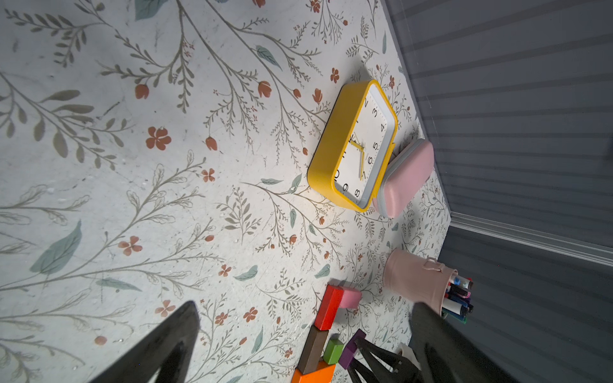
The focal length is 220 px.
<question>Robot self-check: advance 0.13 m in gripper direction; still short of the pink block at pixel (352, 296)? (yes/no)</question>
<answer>Yes</answer>
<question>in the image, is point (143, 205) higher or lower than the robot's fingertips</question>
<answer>Higher</answer>
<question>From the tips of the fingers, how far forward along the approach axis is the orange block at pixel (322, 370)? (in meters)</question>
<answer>0.119 m</answer>
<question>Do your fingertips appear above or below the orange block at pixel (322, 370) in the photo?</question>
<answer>Above</answer>
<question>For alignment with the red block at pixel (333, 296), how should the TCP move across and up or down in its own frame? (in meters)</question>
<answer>Right 0.041 m / down 0.191 m</answer>
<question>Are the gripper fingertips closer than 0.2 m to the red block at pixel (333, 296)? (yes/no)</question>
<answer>No</answer>
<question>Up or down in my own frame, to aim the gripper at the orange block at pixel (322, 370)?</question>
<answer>Down</answer>
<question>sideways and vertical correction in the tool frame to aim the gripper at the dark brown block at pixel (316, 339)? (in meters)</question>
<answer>Right 0.015 m / down 0.236 m</answer>
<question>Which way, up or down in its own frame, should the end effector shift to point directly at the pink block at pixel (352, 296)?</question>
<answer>Down</answer>
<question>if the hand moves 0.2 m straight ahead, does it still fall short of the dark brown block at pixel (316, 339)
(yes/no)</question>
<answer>No</answer>
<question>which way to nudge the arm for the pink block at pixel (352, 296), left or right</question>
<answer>Right</answer>
